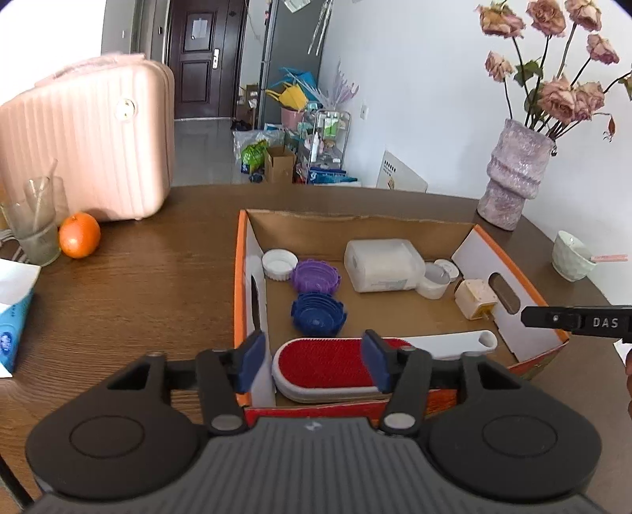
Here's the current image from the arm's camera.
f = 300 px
### Tell me the depth offset from pixel 431,322 to pixel 325,156.
A) 1.70 m
B) 0.41 m
C) 3.43 m
D) 0.84 m
A) 1.70 m

### Of pixel 205,86 and pixel 93,381, which lies nearer to the camera?
A) pixel 205,86
B) pixel 93,381
B) pixel 93,381

### depth from camera for pixel 330,52
A) 1.17 m
B) 2.15 m
B) 2.15 m

### Give me the range from the camera to pixel 75,181.
A) 0.31 m
B) 0.47 m
A) 0.31 m

### If I'm looking through this camera, how far away is pixel 269,32?
A) 2.11 m
B) 1.26 m
C) 3.54 m
D) 5.92 m
A) 2.11 m

